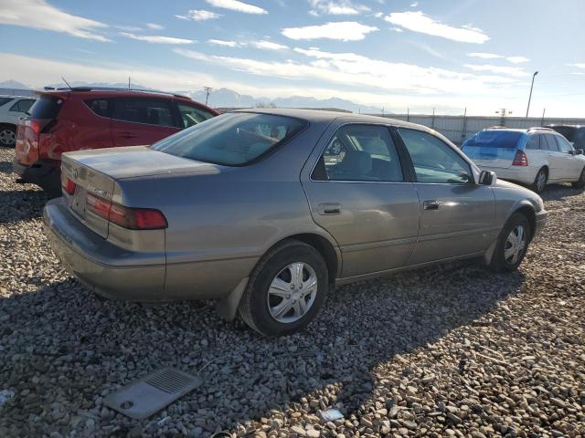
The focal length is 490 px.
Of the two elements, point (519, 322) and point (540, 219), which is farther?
point (540, 219)

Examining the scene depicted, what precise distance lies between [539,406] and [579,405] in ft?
0.87

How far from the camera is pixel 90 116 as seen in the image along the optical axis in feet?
22.3

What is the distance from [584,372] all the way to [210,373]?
2.55m

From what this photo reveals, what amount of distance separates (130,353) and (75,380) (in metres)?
0.41

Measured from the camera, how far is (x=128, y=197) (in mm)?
2822

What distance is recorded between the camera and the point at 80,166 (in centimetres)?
338

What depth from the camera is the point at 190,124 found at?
7.88 metres

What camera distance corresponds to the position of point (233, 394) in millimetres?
2799

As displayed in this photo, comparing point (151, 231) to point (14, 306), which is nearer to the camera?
point (151, 231)

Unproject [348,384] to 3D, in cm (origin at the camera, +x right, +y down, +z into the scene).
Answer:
(34, 102, 300)

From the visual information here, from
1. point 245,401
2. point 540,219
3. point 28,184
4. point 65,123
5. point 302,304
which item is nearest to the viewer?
point 245,401

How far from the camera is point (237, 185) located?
313cm

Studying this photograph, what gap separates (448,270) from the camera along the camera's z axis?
540cm

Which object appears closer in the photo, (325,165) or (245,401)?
(245,401)

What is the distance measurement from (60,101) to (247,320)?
194 inches

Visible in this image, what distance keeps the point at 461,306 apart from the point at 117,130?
17.0ft

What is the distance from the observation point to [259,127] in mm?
3764

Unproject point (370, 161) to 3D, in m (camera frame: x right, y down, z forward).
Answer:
(0.64, -0.47, 3.99)

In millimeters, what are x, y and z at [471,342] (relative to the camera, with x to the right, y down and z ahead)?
(1347, 934, 3689)

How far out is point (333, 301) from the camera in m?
4.27

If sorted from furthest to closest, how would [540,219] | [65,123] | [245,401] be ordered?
[65,123]
[540,219]
[245,401]

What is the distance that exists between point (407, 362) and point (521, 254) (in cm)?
286
